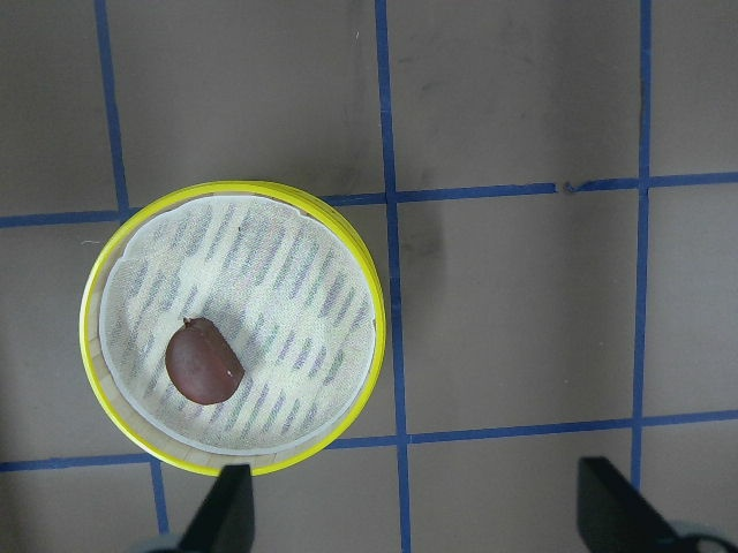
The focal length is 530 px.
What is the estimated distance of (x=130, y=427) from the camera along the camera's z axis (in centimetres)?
40.0

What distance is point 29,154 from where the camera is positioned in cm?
47.5

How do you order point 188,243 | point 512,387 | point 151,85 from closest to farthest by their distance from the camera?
point 188,243
point 151,85
point 512,387

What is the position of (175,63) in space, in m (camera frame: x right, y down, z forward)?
(-0.176, -0.184, 0.467)

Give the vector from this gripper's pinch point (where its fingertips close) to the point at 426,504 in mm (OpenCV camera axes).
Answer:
(40, 177, 385)

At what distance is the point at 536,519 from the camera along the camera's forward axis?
0.55m

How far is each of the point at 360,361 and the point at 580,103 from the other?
1.006ft

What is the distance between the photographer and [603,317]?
20.46 inches

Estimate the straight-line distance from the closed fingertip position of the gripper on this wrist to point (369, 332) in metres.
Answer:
0.26

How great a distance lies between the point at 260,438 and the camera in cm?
43.4

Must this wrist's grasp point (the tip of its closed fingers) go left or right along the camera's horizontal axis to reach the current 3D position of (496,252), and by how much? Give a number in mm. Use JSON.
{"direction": "right", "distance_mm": 103}

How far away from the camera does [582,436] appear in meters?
0.54

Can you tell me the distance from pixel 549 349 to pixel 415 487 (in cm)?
19.4

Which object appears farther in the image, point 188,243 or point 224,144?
point 224,144

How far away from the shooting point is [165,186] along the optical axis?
48.4 cm

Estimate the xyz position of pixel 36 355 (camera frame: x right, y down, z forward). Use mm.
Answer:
(-323, 79, 505)

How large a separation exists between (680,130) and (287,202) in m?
0.38

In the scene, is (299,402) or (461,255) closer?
(299,402)

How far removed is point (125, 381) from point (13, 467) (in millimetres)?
223

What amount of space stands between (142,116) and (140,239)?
0.14 m

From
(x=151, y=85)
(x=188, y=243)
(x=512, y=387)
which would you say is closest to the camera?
(x=188, y=243)

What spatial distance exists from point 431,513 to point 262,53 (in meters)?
0.47

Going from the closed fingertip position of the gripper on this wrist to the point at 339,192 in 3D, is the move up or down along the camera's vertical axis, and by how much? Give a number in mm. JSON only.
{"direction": "up", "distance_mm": 134}

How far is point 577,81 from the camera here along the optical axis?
0.48 meters

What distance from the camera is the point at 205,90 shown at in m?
0.47

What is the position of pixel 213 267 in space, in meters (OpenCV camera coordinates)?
(-0.125, -0.004, 0.412)
